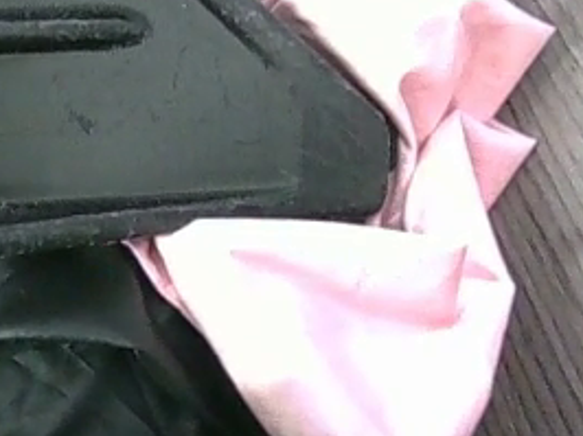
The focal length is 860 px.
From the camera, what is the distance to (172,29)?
96 millimetres

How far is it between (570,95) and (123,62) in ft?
0.216

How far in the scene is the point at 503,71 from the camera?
12.2cm

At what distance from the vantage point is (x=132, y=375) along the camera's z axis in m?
0.106

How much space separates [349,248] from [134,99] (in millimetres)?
30

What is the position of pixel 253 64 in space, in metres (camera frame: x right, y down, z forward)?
(-0.005, -0.017, 0.099)

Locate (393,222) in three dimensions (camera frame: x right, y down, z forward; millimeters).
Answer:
(13, 1, 113)

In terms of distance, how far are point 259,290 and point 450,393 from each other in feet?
0.087

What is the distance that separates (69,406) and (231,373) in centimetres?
2.1

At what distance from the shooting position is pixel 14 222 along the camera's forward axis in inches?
3.55

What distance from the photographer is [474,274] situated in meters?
0.112

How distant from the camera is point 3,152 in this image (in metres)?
0.092

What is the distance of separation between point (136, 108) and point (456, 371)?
5.0cm

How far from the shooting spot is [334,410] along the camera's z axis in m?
0.101

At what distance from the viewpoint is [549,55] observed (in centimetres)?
13.1

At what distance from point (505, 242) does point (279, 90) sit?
0.048m

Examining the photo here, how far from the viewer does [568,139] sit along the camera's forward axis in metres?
0.128

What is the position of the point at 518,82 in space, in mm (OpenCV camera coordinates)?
(32, -19, 133)
